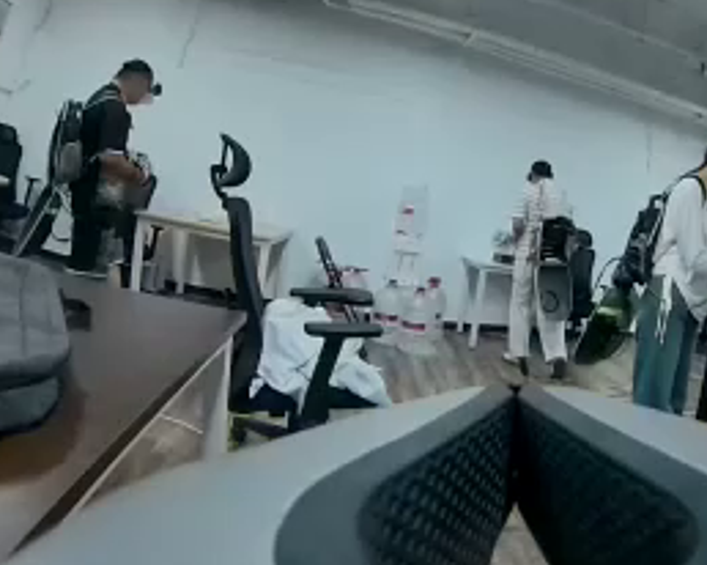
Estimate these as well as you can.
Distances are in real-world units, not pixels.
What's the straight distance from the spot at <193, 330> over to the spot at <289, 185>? 2.93 m
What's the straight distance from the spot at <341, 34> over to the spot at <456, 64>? 1.12 m
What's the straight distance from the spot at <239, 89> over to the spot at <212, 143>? 0.53 m
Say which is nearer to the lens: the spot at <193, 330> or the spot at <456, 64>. the spot at <193, 330>
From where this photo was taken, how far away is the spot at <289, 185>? 3.65 m
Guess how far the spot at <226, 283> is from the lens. 3.71 m
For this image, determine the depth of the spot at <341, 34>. 3.45 m
